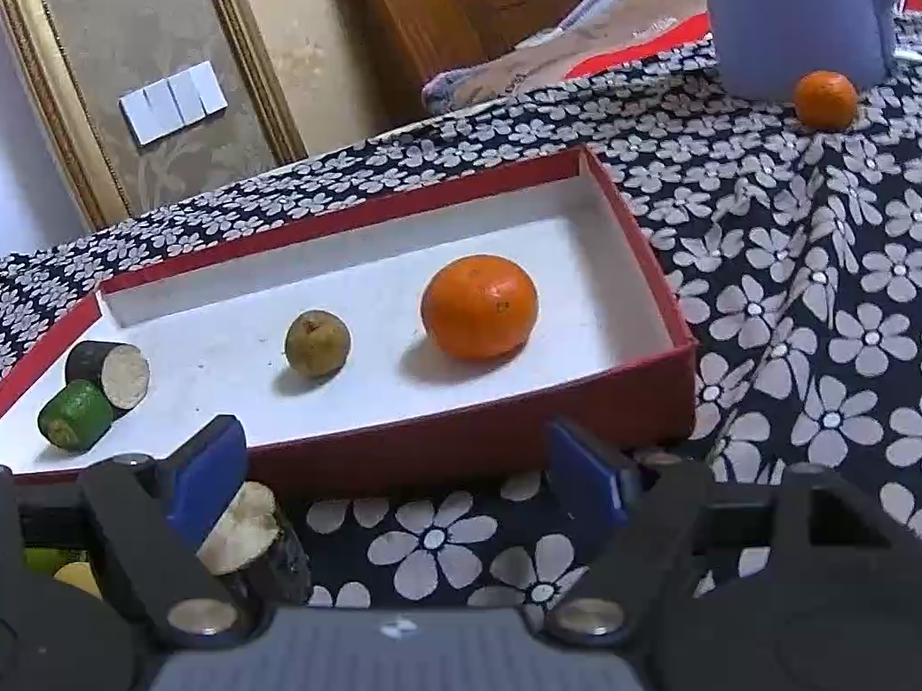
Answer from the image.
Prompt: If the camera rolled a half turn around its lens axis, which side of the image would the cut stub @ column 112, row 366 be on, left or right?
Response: right

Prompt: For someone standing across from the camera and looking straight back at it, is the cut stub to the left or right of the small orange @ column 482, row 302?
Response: right

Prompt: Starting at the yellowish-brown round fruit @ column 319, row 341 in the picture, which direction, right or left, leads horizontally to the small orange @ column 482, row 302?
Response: right

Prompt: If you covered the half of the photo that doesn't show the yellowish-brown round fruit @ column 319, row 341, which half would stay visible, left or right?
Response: left

